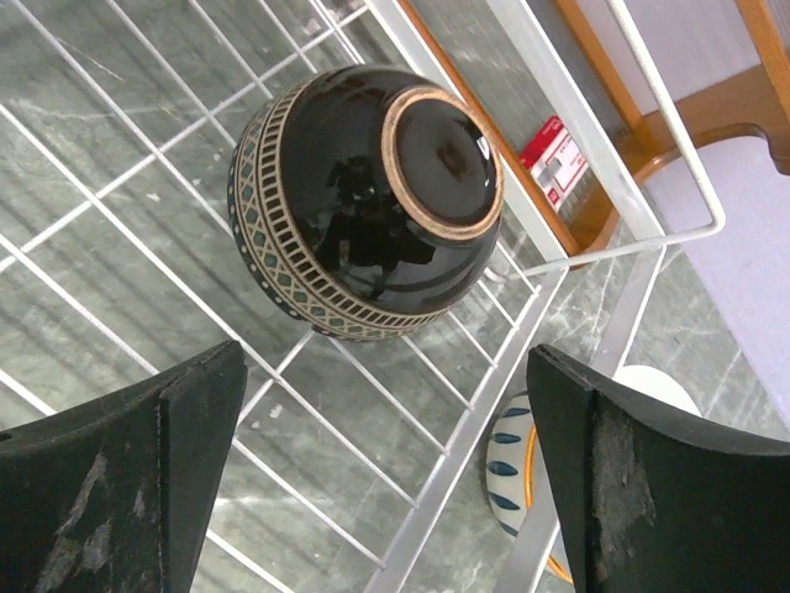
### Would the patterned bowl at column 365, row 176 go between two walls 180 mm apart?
Yes

